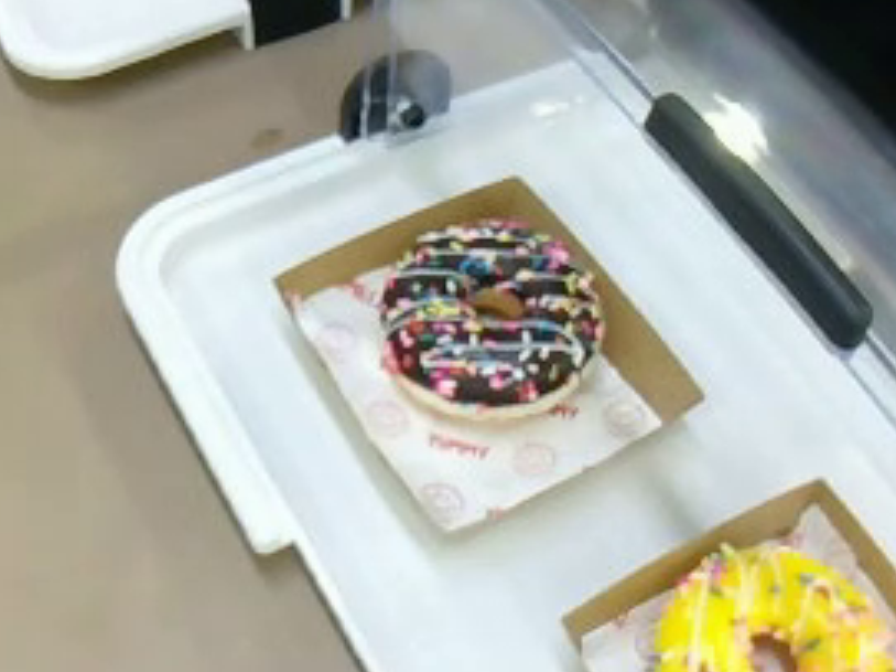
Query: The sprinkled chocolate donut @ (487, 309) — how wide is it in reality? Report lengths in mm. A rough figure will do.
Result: 91 millimetres
